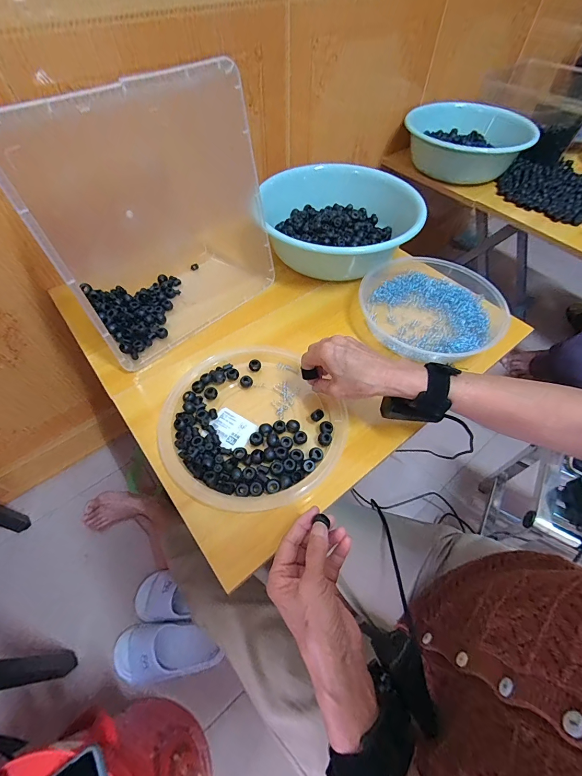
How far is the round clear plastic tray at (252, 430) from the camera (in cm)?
44.8
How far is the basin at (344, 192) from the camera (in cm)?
63.4
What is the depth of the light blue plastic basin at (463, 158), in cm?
82.5
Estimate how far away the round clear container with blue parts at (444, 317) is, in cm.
55.7
